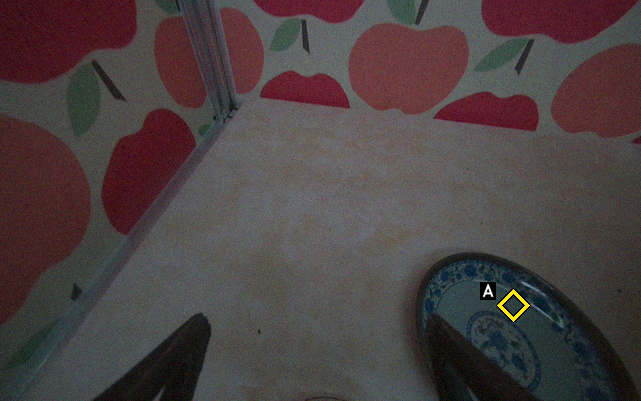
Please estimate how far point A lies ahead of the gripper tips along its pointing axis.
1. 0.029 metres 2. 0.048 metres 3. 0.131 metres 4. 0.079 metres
4
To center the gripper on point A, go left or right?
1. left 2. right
2
